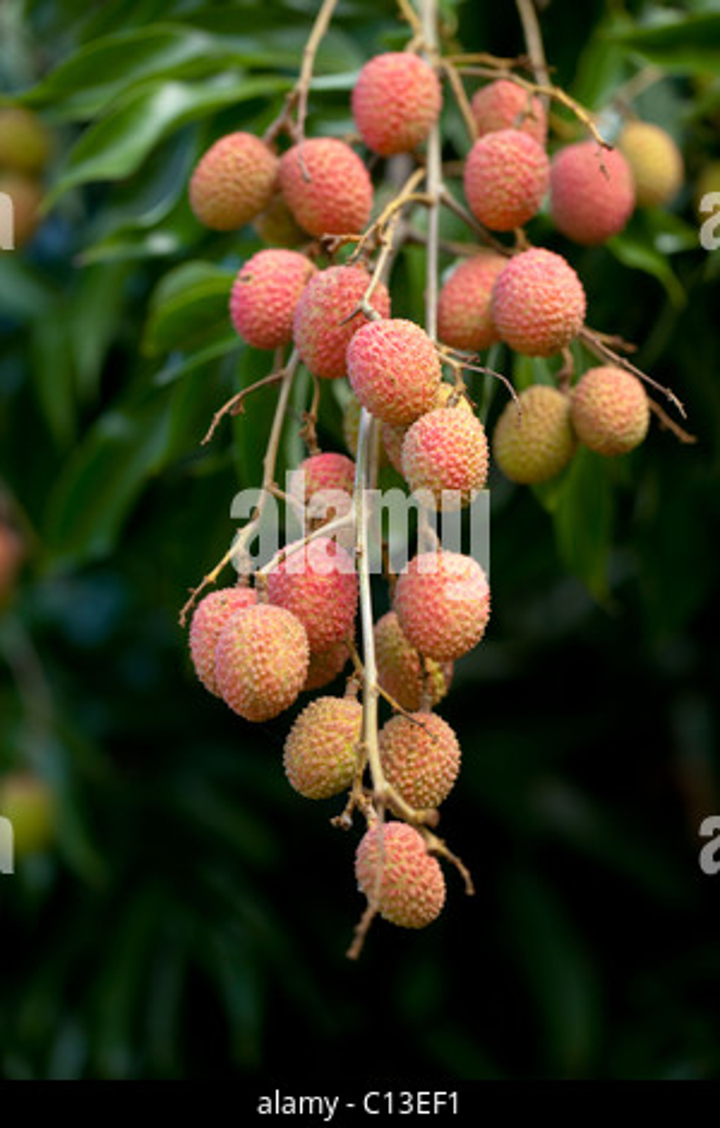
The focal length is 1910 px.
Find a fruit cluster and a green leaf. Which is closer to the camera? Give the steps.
Fruit cluster: at (414, 426), depth ≈ 54.4 cm
Green leaf: at (150, 126), depth ≈ 78.6 cm
Depths: 54.4 < 78.6
Closer to the camera: fruit cluster
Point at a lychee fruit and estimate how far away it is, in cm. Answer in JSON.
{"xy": [262, 661], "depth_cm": 53.4}
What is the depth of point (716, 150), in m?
0.868
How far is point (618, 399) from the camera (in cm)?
63.2
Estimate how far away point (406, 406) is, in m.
0.543
